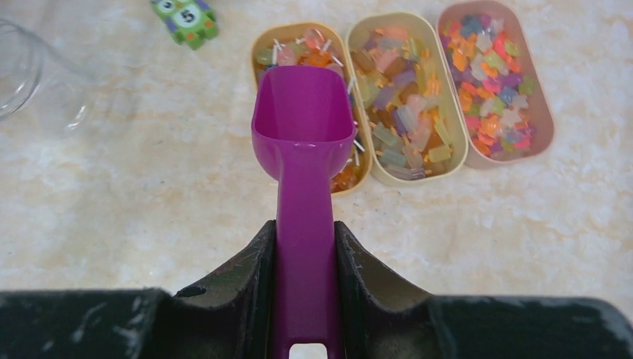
(1) For the magenta scoop located at (302, 112) and point (383, 123), which is farther from the camera?
1: point (383, 123) 2: the magenta scoop located at (302, 112)
Solution: 1
(2) Guess how far point (521, 116) is from the lens.
1: 20.5 cm 2: 36.2 cm
Solution: 2
(3) Distance, point (42, 18) to the magenta scoop located at (302, 112)?
1: 151.6 cm 2: 37.0 cm 3: 74.9 cm 4: 18.3 cm
Solution: 2
(4) Range to point (42, 18)?
1: 17.7 cm 2: 77.8 cm 3: 8.5 cm 4: 37.1 cm
Solution: 4
